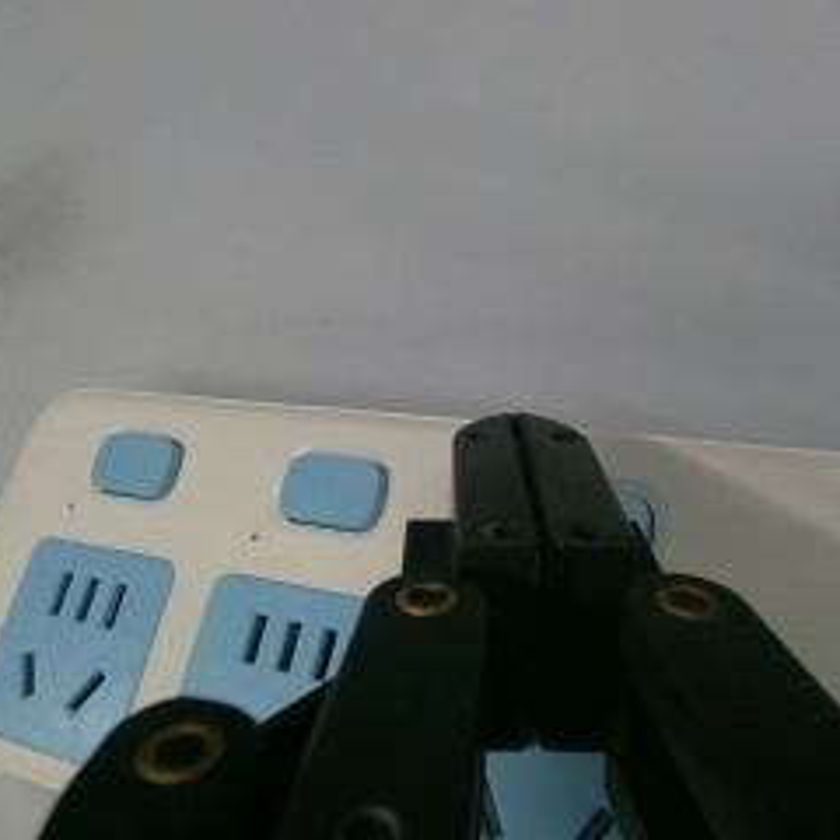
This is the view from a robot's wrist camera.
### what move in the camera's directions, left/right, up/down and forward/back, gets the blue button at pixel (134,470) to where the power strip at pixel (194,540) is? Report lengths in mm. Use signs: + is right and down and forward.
14, 11, -10

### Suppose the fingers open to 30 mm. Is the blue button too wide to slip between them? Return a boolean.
False

